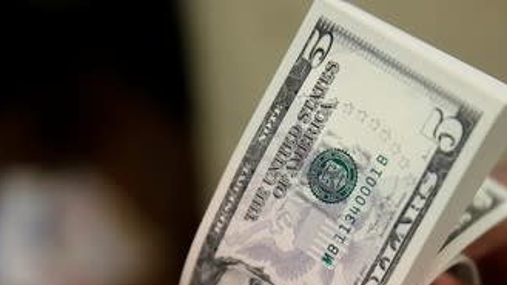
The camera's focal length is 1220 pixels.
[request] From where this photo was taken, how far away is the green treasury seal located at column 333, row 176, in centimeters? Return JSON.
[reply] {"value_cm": 36.0}
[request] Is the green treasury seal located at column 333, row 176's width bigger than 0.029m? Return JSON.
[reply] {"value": false}
